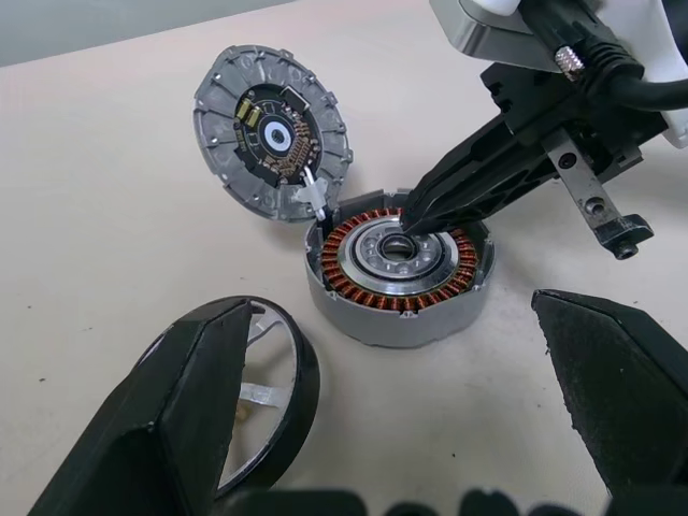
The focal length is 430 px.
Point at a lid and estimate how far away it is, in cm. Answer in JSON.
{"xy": [271, 129], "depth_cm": 21.4}
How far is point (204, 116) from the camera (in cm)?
18.6
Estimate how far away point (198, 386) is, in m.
0.07
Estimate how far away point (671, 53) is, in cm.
12.1
